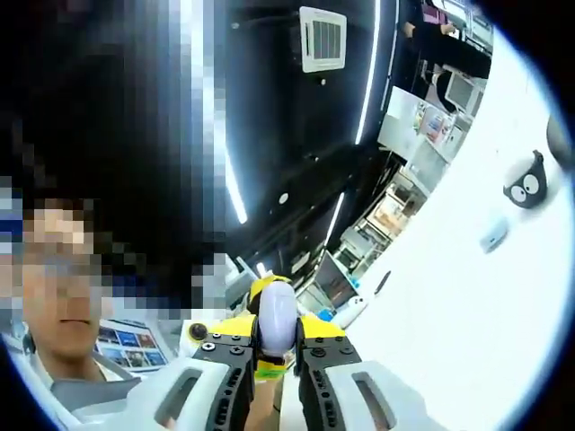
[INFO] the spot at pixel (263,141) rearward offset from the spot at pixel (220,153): 0.47 m
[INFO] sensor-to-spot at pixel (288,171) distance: 3.14 m
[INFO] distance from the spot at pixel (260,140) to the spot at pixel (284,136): 0.41 m
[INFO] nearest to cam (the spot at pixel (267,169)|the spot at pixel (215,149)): the spot at pixel (215,149)
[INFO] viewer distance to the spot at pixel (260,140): 2.34 m
